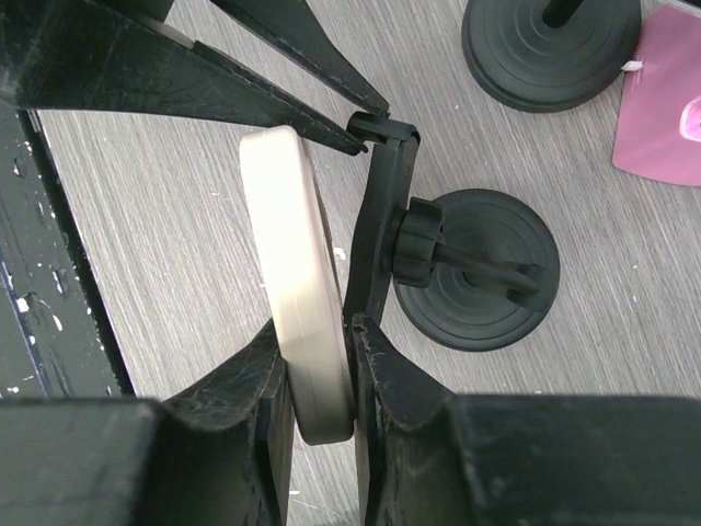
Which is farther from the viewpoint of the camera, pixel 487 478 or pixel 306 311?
pixel 306 311

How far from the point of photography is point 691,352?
326 mm

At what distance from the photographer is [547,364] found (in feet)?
1.103

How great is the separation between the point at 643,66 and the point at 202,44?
30.1 centimetres

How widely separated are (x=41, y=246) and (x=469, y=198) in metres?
0.335

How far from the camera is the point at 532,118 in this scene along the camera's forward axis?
331 mm

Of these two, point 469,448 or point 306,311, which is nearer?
point 469,448

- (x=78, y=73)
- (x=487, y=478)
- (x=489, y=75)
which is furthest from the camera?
(x=489, y=75)

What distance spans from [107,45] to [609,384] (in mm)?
356

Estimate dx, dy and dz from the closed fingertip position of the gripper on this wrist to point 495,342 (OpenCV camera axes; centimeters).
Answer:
(10.8, 3.8, 18.1)

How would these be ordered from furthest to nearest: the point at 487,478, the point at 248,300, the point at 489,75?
the point at 248,300, the point at 489,75, the point at 487,478

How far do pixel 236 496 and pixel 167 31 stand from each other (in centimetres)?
9.3

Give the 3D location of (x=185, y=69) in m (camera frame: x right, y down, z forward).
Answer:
(-0.039, -0.046, 0.110)

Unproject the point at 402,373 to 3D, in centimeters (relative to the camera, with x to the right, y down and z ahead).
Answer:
(1.0, 2.1, 9.2)

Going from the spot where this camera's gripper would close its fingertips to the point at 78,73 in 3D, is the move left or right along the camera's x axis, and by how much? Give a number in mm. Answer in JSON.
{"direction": "left", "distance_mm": 43}

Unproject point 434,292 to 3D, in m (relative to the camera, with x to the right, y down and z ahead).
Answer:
(0.058, 0.020, 0.331)

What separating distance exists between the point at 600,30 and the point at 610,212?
0.118m

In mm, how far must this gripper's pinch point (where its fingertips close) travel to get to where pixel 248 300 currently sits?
218

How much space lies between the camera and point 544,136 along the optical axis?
0.331 meters

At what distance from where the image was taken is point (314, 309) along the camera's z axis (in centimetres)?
9.7

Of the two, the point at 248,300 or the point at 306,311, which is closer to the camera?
the point at 306,311

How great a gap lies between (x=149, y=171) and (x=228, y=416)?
33.6 centimetres

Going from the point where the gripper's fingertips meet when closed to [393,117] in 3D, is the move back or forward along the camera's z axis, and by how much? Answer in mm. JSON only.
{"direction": "forward", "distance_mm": 191}

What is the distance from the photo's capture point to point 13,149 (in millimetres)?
371

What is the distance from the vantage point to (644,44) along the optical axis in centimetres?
30.8

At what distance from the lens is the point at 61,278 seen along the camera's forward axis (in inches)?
14.59

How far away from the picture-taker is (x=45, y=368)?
37.4cm
